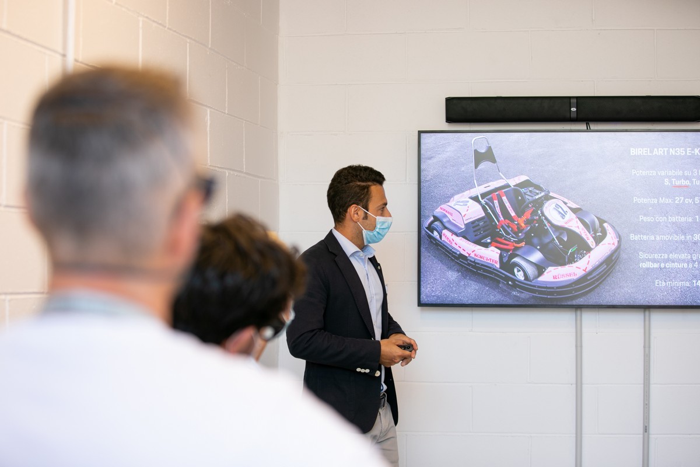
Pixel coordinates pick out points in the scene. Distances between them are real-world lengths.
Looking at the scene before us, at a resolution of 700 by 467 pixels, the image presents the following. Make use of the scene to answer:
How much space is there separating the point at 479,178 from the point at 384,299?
90 cm

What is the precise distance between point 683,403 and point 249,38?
259 cm

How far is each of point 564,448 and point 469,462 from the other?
1.47ft

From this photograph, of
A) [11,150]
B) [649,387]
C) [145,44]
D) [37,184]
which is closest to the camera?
[37,184]

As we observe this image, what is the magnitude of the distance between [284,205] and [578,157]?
4.61 feet

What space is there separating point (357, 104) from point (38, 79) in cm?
187

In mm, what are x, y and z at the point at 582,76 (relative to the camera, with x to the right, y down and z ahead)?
(1106, -748, 3348)

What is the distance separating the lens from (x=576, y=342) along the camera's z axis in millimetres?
3289

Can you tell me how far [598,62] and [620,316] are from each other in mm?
1204

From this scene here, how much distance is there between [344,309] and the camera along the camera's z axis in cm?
250

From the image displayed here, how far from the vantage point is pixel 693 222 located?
3199 millimetres

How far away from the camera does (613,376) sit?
328 cm

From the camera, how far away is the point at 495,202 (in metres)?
3.26

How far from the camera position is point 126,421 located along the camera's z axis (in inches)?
19.3

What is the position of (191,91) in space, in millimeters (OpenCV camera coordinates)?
(-575, -515, 2553)

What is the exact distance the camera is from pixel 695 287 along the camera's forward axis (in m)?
3.20

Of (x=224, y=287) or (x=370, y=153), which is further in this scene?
(x=370, y=153)

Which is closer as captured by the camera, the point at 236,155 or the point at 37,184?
the point at 37,184

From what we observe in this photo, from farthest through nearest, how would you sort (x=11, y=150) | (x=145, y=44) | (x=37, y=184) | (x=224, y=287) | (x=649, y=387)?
(x=649, y=387) > (x=145, y=44) > (x=11, y=150) > (x=224, y=287) > (x=37, y=184)

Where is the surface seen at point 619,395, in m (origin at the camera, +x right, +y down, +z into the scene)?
(1.26, 0.75, 3.28)

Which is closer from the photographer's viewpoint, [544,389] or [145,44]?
[145,44]

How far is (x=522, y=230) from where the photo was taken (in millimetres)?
3238

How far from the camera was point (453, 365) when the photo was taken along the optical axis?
10.9 ft
